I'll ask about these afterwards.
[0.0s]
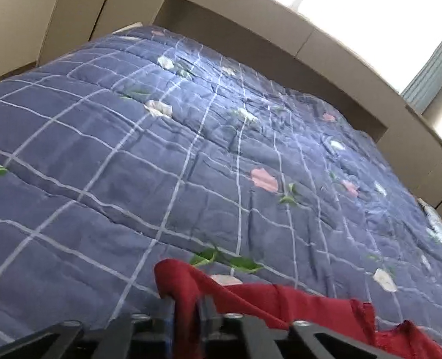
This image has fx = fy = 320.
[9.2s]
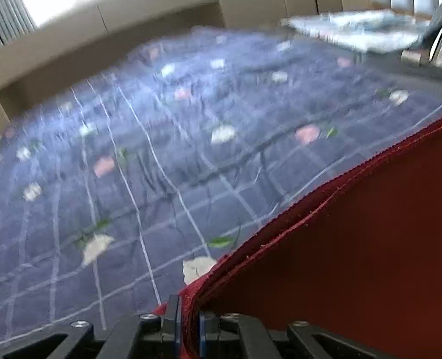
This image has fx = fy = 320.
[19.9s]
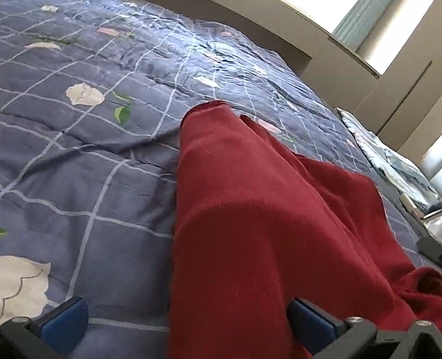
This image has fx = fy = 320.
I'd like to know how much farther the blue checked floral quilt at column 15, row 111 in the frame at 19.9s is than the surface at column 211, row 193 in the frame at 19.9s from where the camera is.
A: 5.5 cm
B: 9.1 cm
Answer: A
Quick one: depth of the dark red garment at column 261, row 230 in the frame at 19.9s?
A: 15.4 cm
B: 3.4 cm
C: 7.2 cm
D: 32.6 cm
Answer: A
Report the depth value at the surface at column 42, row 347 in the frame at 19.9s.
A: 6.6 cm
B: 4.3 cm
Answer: A
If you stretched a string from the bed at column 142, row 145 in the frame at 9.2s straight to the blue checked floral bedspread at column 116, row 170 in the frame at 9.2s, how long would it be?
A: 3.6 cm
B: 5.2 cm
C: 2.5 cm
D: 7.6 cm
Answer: D
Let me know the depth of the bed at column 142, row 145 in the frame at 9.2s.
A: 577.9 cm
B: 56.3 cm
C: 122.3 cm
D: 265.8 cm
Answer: B
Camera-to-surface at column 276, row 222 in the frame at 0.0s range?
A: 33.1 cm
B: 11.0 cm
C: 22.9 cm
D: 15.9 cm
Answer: A
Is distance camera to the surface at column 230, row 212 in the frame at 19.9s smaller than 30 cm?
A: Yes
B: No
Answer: A
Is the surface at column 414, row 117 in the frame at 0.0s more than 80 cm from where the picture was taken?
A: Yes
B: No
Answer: A
